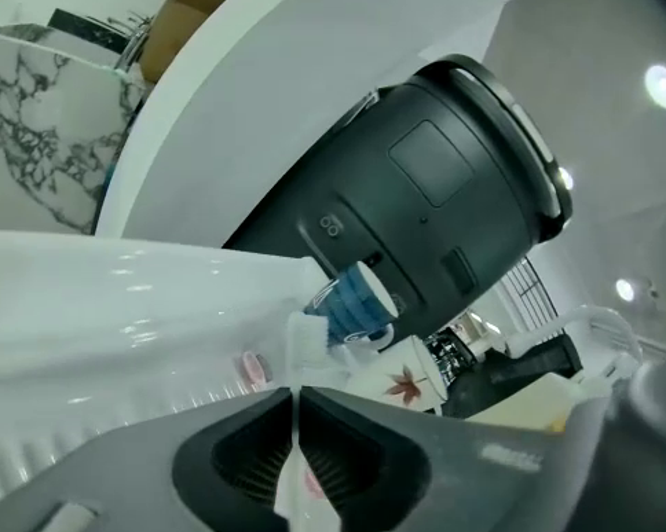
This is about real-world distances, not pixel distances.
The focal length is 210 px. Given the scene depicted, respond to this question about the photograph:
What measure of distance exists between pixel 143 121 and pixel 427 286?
0.65 m

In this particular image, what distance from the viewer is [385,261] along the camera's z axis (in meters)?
0.45

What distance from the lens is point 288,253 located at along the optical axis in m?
0.47

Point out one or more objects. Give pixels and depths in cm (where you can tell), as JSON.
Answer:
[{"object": "blue cup", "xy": [355, 307], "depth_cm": 20.3}, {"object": "leaf-printed cup", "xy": [407, 384], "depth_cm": 17.7}, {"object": "toothbrush", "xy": [306, 341]}]

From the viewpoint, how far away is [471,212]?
412 mm

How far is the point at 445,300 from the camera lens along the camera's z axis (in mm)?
464

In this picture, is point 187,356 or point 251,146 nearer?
point 187,356

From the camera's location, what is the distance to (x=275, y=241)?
47.2cm

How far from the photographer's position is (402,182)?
417mm

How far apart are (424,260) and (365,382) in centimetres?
31.9

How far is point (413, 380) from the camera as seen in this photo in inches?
6.91

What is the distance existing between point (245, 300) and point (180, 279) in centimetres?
6.5

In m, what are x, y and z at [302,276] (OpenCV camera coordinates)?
(-0.043, 0.015, 0.288)

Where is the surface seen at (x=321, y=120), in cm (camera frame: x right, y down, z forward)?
(-1.3, -27.3, 35.1)

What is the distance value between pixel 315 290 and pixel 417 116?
16.79 inches

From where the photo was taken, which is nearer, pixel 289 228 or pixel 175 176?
pixel 175 176

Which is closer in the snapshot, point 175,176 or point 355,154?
point 175,176

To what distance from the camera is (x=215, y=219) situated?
0.38 meters
